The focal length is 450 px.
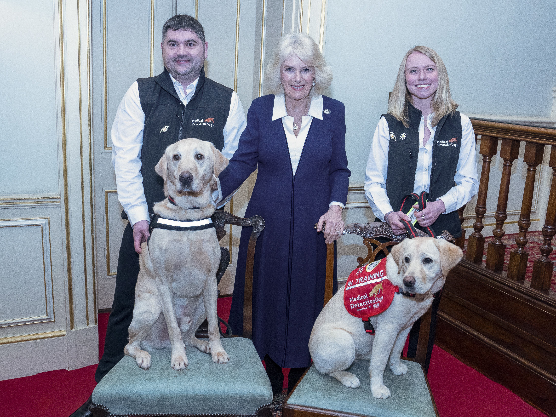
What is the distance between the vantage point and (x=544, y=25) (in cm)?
397

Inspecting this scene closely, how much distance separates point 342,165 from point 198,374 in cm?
104

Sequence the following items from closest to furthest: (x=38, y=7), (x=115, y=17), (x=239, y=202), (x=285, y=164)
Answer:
(x=285, y=164), (x=38, y=7), (x=115, y=17), (x=239, y=202)

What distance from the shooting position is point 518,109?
13.3 feet

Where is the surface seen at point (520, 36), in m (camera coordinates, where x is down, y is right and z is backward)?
(-1.44, 2.02, -3.83)

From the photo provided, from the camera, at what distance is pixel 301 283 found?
6.32 feet

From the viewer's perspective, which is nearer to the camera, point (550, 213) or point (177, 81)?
point (177, 81)

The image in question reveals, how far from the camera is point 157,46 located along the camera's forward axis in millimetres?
2988

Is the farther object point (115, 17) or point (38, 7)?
point (115, 17)

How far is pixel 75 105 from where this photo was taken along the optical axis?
2358mm

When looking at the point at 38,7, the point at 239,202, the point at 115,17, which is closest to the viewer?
the point at 38,7

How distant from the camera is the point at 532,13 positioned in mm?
3852

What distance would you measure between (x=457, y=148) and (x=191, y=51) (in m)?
1.22

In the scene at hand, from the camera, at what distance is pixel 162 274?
1.57 m

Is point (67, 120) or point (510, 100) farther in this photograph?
point (510, 100)

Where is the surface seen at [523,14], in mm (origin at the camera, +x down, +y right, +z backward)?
(-1603, 2031, -3794)

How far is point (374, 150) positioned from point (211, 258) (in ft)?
3.01

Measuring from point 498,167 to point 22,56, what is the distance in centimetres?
374

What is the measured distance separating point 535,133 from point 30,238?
2.75 meters

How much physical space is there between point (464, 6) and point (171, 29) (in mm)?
2491

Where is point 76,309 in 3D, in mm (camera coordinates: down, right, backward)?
(587, -1165, -2590)

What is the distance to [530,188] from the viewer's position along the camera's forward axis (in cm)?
250

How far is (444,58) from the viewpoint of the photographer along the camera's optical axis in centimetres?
343
